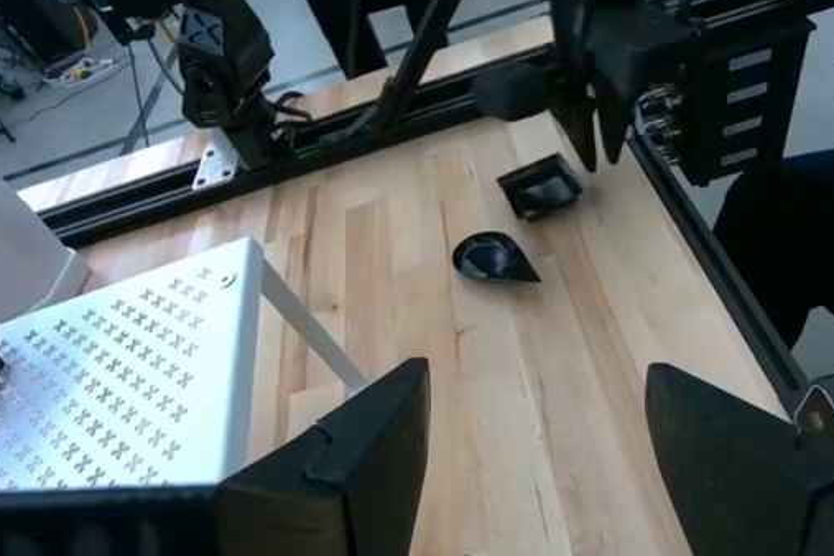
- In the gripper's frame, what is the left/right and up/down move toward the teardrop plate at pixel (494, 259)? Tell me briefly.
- Go 1.2 centimetres to the left and 6.4 centimetres down.
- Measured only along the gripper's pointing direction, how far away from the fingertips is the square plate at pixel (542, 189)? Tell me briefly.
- The square plate at pixel (542, 189): 36.3 centimetres.
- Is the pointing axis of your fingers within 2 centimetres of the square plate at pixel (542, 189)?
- no
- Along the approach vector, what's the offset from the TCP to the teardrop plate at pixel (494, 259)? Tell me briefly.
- About 30.5 centimetres, forward only.
